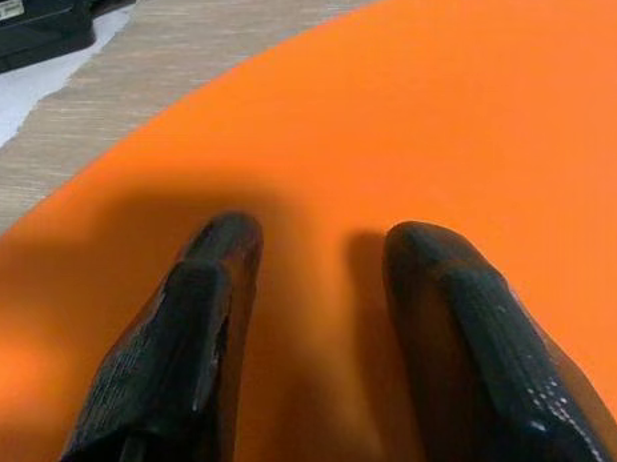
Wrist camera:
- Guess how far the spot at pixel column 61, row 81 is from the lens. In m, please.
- 0.239 m.
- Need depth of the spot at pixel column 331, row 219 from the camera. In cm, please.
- 12.1 cm.
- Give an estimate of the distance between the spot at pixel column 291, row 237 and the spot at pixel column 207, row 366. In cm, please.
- 5.8 cm.
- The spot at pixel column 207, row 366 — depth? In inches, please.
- 2.4 in.
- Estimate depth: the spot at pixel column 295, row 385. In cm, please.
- 9.5 cm.
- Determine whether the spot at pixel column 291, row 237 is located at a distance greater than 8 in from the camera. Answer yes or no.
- No.
